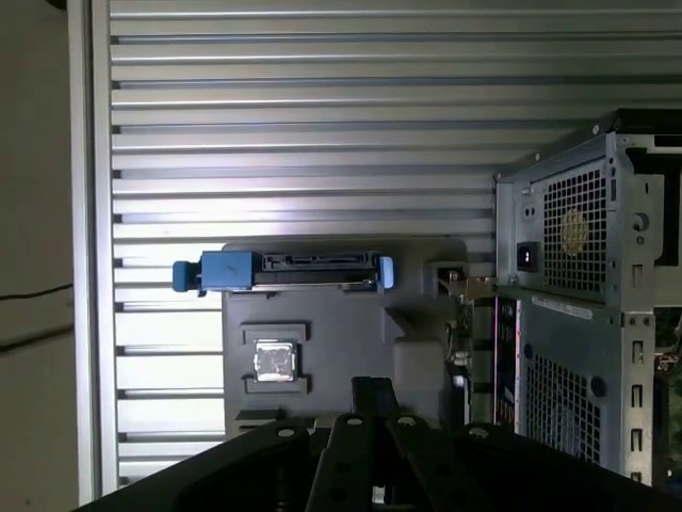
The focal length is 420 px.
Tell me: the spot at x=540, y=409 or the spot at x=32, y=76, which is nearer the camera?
The spot at x=540, y=409.
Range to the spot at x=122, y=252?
375 mm.
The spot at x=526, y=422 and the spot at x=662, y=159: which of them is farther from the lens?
The spot at x=526, y=422.
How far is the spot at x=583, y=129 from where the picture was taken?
236 mm.
